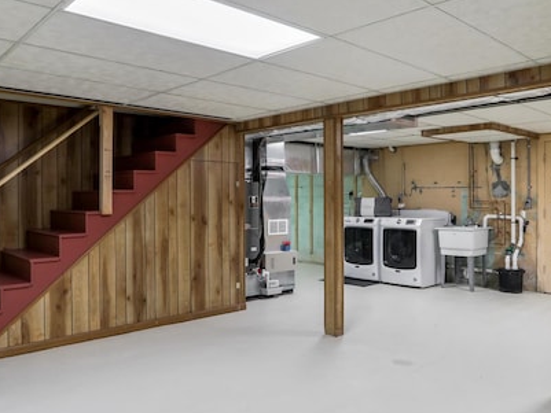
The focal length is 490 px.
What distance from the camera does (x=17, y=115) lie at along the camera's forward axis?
481 cm

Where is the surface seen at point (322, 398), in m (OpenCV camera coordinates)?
(0.30, 1.20, 3.10)

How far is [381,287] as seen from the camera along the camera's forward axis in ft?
22.7

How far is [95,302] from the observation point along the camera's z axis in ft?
15.1

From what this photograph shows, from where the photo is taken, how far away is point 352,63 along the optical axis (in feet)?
10.0

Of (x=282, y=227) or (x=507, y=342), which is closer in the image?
(x=507, y=342)

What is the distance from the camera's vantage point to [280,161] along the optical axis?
651 centimetres

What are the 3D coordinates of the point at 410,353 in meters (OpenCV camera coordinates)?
(1.10, 1.19, 3.99)

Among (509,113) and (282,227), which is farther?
(282,227)

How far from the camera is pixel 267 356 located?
3966mm

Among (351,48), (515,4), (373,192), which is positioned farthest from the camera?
(373,192)

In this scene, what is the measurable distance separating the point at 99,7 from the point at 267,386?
2.47m

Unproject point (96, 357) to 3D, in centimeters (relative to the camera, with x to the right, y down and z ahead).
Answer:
(-142, 121, 401)

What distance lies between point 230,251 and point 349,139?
2.55 m

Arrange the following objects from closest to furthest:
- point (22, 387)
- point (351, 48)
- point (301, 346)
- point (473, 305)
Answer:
point (351, 48), point (22, 387), point (301, 346), point (473, 305)

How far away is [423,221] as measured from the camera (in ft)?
22.6

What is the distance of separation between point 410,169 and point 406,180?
0.19m

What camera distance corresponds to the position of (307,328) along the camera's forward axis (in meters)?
4.81

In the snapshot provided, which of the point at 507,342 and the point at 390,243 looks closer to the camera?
the point at 507,342

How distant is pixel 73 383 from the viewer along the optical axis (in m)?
3.43

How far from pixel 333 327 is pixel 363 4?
122 inches

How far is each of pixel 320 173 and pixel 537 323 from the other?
4.42m

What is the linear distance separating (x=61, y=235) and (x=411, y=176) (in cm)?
551
